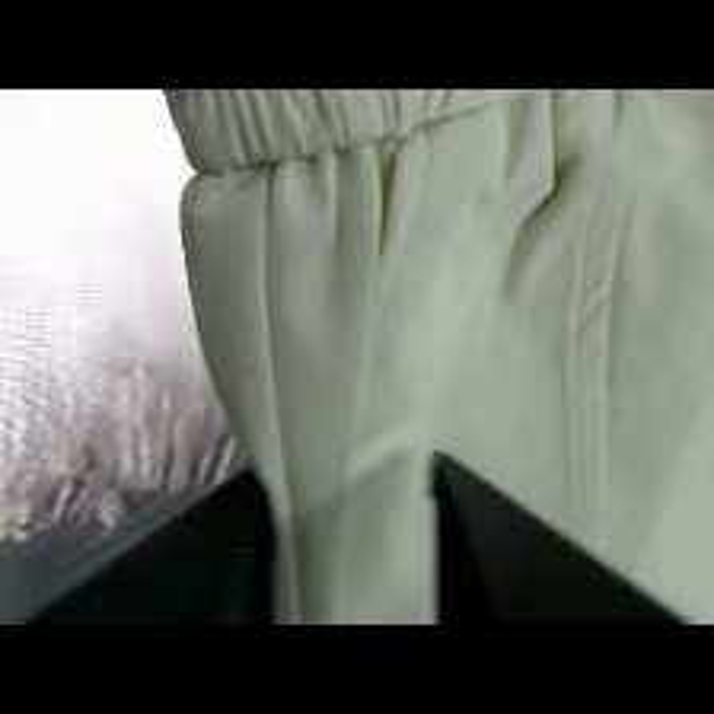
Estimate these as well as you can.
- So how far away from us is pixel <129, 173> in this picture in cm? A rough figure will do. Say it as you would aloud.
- Fifteen centimetres
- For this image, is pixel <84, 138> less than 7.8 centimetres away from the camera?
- No
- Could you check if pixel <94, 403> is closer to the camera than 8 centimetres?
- No
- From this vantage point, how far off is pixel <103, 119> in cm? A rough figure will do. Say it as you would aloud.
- Fifteen centimetres
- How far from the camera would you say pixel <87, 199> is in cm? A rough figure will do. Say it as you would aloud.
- Fifteen centimetres
